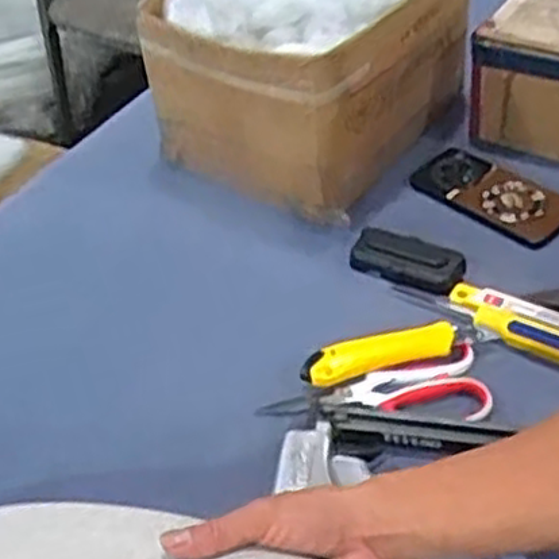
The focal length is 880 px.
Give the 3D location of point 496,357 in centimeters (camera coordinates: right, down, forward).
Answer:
(18.6, 6.7, 76.0)

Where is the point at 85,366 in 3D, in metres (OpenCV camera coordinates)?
(-0.186, 0.083, 0.837)

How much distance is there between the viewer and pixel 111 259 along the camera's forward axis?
95.0 centimetres

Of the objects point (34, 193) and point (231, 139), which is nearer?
point (231, 139)

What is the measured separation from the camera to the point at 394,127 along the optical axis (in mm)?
953

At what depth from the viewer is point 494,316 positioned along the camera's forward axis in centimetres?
78.8

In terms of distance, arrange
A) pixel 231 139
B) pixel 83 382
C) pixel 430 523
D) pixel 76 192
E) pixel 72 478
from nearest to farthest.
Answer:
1. pixel 430 523
2. pixel 72 478
3. pixel 83 382
4. pixel 231 139
5. pixel 76 192

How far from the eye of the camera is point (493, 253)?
2.828 feet

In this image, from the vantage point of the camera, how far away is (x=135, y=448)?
0.74 m

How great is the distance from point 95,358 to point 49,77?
1.72 meters

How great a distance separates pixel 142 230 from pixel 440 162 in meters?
0.34

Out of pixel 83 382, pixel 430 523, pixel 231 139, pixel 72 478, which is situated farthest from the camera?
pixel 231 139

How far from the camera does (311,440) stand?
68.4 centimetres

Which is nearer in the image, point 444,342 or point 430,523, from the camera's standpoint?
point 430,523

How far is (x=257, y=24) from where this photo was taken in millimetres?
862

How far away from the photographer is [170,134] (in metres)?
1.00

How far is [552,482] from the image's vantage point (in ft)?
1.50

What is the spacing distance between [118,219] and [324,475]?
44.0 cm

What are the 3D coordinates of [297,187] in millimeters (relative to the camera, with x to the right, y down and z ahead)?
(18, -94, 893)

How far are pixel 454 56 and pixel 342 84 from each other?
0.23 metres

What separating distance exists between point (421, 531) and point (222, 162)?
0.55 m

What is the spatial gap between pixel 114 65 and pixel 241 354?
6.506 feet

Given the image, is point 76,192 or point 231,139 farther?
point 76,192
